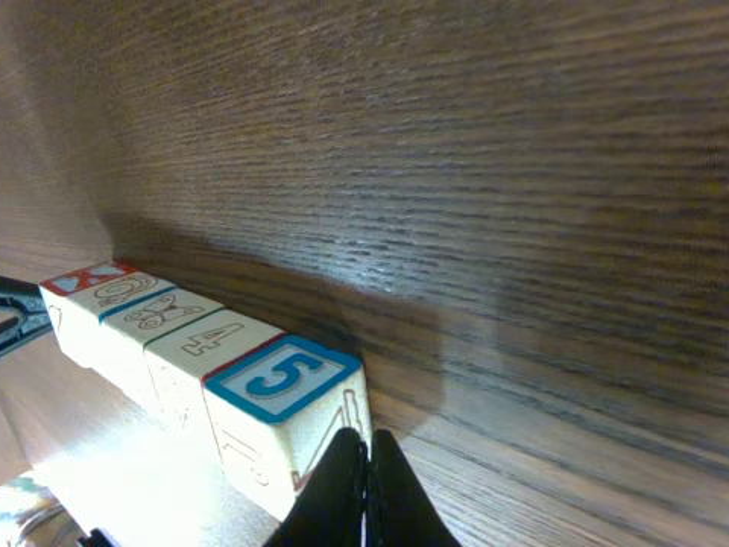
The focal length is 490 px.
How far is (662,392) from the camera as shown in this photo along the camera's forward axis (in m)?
0.08

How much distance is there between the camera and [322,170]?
111mm

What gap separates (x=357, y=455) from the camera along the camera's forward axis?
8.2cm

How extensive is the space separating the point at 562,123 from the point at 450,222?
0.089ft

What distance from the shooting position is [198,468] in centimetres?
24.0

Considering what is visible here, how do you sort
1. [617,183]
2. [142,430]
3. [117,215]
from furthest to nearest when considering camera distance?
[142,430] > [117,215] > [617,183]

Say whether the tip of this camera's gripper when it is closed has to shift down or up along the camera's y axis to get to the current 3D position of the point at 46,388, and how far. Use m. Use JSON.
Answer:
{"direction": "down", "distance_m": 0.069}

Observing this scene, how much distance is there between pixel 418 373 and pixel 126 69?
0.13 meters

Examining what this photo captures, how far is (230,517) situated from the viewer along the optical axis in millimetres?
234

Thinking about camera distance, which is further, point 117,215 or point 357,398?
point 117,215

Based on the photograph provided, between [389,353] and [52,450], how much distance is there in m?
0.59

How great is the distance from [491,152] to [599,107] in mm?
18

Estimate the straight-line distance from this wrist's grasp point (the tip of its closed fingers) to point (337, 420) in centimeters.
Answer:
2.3

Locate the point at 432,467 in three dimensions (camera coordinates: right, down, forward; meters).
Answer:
(0.017, 0.048, 0.121)

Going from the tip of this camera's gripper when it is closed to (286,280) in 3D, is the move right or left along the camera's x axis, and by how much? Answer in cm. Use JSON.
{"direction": "left", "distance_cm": 2.1}

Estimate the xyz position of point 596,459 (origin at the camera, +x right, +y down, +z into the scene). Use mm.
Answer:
(42, 34, 90)

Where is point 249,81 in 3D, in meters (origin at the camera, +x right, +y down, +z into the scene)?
(-0.027, -0.046, 0.117)

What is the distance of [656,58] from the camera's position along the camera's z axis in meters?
0.06

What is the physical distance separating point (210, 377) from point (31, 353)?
40.8 centimetres

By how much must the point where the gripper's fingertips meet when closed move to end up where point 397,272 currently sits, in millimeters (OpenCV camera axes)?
(8, -35, 12)

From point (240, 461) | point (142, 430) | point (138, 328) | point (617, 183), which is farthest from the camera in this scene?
point (142, 430)

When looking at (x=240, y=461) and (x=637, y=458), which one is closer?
(x=637, y=458)

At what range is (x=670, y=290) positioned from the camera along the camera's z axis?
0.235 ft

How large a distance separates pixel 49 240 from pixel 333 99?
9.55 inches

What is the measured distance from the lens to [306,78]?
0.343ft

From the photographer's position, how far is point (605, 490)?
9.1 centimetres

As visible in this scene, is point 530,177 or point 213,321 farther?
point 213,321
